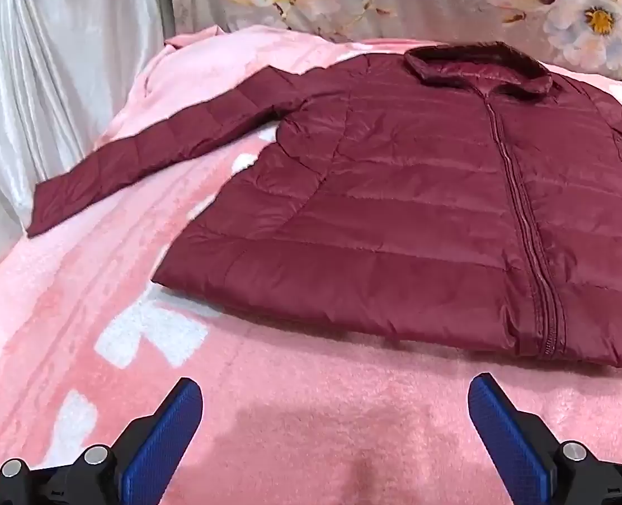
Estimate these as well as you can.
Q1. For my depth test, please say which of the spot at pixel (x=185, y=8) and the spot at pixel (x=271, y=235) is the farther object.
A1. spot at pixel (x=185, y=8)

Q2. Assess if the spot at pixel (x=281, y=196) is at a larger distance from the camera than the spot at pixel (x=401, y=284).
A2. yes

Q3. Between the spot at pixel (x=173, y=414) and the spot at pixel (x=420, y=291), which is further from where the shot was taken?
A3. spot at pixel (x=420, y=291)

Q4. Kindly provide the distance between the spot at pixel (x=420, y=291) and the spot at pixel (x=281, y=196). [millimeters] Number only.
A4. 154

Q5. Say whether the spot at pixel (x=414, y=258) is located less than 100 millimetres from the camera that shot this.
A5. no

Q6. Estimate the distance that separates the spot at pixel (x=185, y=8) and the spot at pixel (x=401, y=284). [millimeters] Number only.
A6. 762

